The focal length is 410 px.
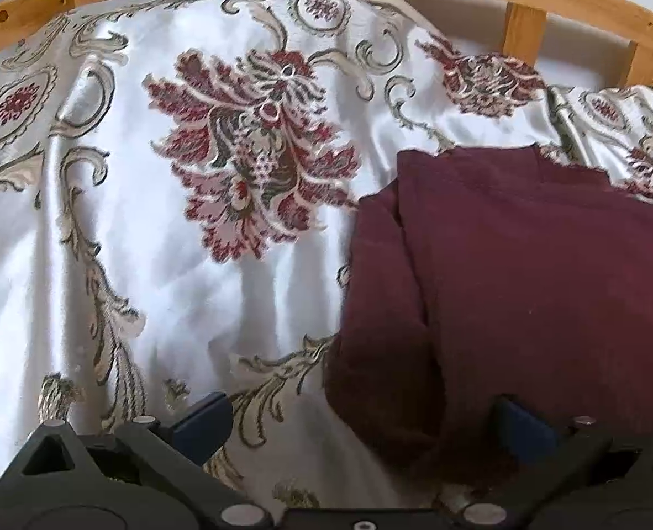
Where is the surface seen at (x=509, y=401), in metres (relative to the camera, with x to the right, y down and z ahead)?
(0.062, 0.046, 0.126)

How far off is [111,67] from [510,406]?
298 mm

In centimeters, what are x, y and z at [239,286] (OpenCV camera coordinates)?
(-4.8, 1.1, 22.3)

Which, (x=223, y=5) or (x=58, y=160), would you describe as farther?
(x=223, y=5)

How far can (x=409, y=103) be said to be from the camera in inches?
14.58

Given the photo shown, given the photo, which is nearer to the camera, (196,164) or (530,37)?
(196,164)

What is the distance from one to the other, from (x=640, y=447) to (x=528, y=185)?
0.241 m

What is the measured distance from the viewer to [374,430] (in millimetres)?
160

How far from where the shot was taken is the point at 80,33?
246 millimetres

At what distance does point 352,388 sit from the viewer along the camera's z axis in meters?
0.171

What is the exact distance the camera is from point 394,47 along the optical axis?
1.249 ft

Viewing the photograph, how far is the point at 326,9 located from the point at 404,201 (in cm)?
23.5

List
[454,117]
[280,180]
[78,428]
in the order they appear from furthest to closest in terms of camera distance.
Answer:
[454,117] > [280,180] > [78,428]

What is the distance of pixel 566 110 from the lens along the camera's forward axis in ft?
1.195

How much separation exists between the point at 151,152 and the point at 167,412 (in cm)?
14.7

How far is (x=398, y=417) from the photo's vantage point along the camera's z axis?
0.157 meters

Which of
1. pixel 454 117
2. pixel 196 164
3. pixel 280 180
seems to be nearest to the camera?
pixel 196 164

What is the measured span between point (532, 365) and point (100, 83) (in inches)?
11.47

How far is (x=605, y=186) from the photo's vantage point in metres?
0.281

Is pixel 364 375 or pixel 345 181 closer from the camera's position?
pixel 364 375

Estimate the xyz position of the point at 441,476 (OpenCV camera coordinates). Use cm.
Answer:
(4.6, 8.6, 14.8)

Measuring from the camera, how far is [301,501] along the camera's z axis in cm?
15.8

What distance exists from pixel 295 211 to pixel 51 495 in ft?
0.751
